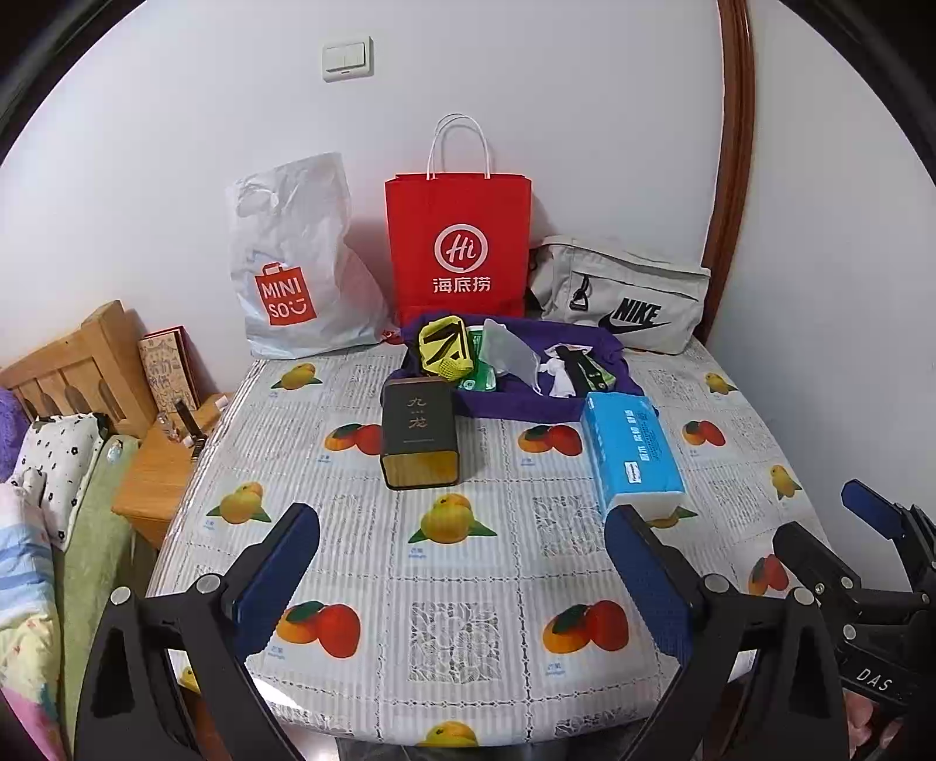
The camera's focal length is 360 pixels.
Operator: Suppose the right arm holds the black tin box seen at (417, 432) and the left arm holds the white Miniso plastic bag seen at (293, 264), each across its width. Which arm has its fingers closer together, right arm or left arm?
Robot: right arm
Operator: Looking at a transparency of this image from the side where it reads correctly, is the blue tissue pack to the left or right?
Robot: right
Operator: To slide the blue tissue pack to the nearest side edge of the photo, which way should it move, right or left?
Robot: right
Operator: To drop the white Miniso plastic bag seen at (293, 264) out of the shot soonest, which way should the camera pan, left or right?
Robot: right
